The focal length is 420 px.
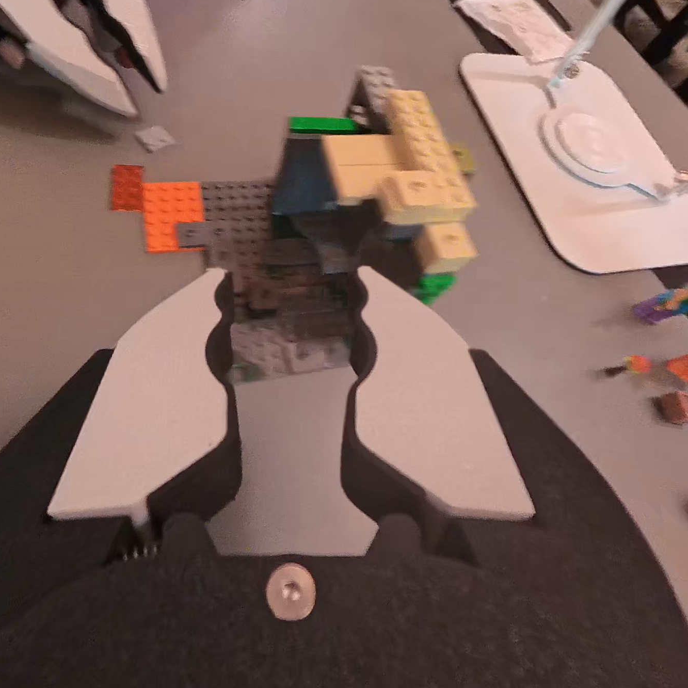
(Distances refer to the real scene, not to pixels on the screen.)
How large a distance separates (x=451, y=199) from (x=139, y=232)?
0.552 ft

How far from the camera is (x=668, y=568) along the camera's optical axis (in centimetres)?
25.4

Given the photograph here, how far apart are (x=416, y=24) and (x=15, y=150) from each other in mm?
353

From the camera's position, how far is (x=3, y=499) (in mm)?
60

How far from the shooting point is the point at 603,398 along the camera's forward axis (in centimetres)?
28.0

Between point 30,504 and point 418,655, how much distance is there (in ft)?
0.185

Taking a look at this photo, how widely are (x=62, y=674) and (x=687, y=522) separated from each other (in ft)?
1.033

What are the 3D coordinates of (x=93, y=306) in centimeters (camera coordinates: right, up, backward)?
(-13.0, 2.1, -19.8)

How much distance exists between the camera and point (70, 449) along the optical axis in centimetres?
6.7

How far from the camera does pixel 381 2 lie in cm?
36.1

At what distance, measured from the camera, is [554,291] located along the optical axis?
298 mm

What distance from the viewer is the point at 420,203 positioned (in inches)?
6.05

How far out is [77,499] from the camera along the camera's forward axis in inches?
2.41

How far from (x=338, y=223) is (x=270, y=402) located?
116 mm

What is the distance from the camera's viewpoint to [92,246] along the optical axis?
0.207m

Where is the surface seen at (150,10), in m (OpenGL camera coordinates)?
(-0.148, 0.258, -0.275)

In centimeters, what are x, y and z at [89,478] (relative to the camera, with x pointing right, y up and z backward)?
(-4.1, -2.1, -6.4)
